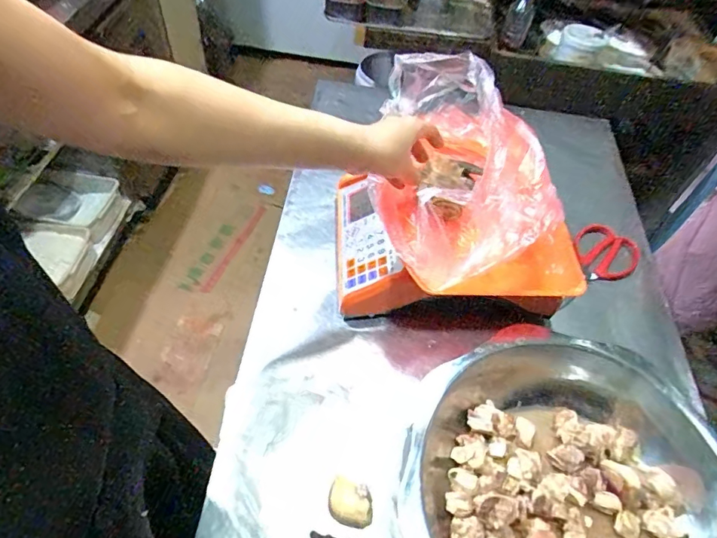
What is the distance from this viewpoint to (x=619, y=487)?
20.97 inches

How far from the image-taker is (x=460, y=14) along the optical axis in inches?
53.06

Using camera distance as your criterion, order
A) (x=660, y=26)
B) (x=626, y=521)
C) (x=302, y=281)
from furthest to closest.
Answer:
(x=660, y=26) → (x=302, y=281) → (x=626, y=521)

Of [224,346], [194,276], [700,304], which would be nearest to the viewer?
[700,304]

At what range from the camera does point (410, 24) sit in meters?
1.28

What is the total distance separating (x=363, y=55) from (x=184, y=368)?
1706 mm

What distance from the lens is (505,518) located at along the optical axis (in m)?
0.48

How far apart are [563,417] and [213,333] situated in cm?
118.3

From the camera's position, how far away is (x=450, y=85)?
62.7cm

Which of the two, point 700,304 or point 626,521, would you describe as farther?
point 700,304

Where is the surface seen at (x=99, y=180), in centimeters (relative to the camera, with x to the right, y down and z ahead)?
(-79.1, -27.0, 146.8)

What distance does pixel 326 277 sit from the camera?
0.69m

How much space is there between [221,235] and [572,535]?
151.9 centimetres

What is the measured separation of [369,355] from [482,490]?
0.21 m

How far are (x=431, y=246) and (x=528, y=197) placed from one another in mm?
149

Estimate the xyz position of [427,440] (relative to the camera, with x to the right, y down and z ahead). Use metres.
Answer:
(0.081, 0.203, 0.568)

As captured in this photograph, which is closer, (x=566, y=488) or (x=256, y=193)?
(x=566, y=488)

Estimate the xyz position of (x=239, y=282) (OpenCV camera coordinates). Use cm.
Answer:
(-41.6, 4.9, 167.2)

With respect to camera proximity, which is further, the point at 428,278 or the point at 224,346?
the point at 224,346

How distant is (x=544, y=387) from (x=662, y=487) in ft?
0.50

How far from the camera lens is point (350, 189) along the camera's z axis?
767mm

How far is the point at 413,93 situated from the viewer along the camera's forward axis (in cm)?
63.2

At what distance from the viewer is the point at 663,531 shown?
515mm
